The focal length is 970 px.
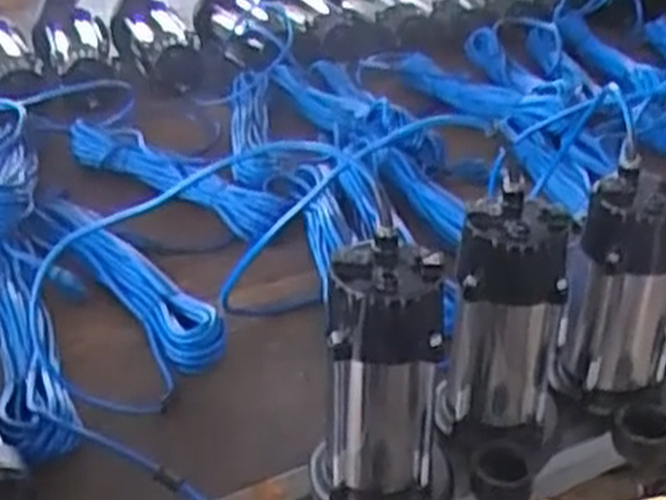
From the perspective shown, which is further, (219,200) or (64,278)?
(219,200)

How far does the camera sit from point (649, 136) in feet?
4.40

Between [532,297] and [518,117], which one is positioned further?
[518,117]

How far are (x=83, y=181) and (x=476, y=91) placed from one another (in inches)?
22.40

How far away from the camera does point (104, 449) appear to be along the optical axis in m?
0.83

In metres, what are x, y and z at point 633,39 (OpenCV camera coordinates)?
(0.576, -0.405, 1.828)

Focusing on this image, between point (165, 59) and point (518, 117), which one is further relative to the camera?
point (165, 59)

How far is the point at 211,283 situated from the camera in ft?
3.49

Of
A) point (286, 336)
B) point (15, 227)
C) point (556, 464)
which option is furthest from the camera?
point (15, 227)

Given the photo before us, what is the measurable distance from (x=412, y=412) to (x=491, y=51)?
934 millimetres

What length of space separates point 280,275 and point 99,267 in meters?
0.20

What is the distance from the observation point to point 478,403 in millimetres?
860

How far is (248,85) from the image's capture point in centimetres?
139.4

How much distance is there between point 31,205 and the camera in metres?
1.13

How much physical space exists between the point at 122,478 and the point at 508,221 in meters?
0.39

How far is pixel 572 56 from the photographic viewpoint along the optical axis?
4.813 feet

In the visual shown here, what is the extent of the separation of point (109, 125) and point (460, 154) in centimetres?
48.5

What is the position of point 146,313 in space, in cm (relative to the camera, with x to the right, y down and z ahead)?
(-18.8, 6.4, 98.9)

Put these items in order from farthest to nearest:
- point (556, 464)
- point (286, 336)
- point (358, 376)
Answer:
point (286, 336) > point (556, 464) > point (358, 376)

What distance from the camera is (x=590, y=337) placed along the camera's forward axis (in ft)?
2.87

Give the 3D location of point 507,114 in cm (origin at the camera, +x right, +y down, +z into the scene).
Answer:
(25.1, -19.6, 138.7)

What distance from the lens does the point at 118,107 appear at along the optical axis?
1.32 m

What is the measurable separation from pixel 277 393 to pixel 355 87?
25.53 inches
